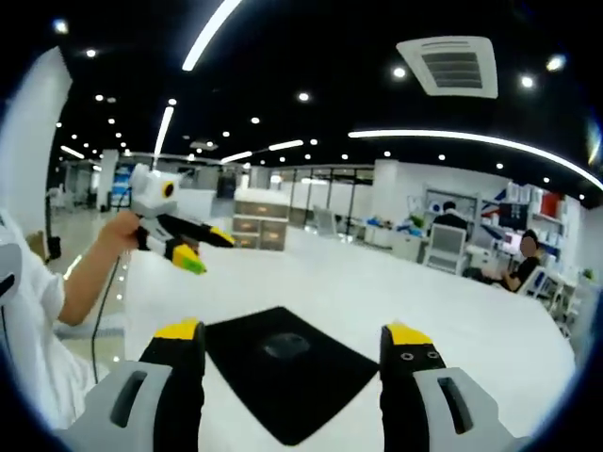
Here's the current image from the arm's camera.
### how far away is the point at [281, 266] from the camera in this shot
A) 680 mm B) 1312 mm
A) 680 mm

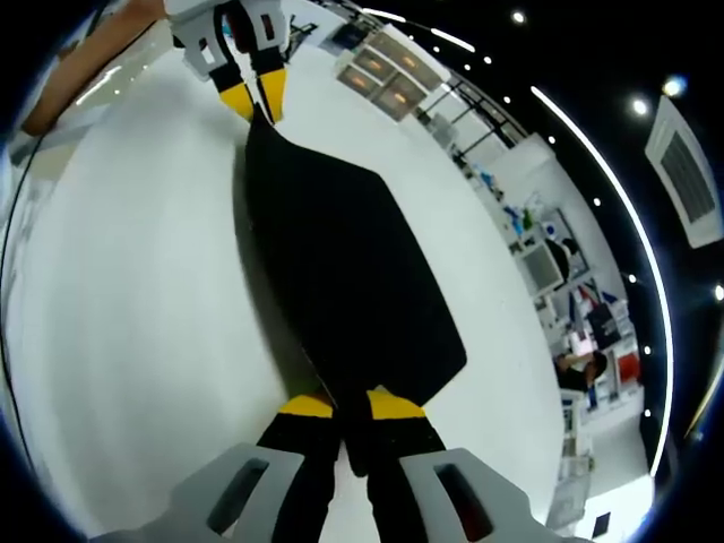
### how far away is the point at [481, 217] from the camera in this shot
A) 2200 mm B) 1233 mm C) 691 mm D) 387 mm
C) 691 mm

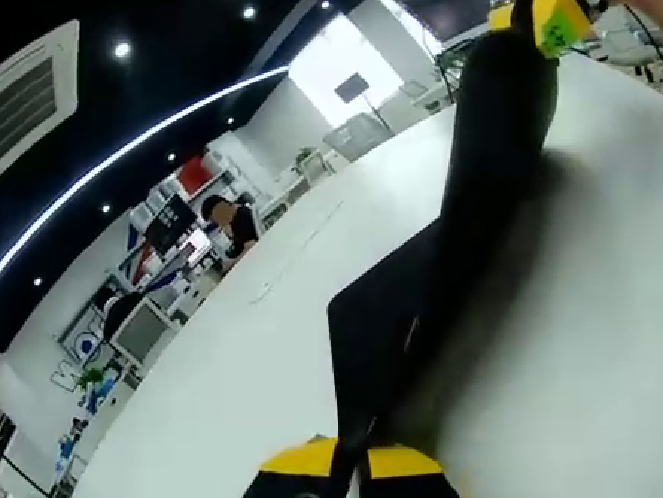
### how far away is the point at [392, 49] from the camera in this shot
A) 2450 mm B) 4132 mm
B) 4132 mm

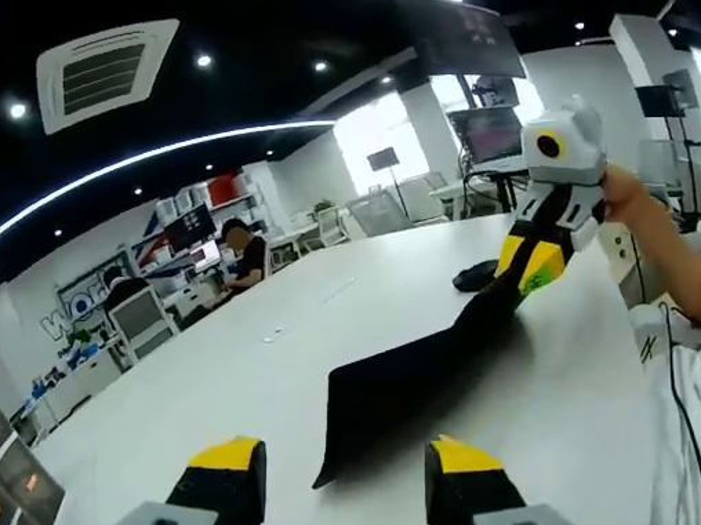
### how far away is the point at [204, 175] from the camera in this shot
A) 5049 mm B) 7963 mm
A) 5049 mm

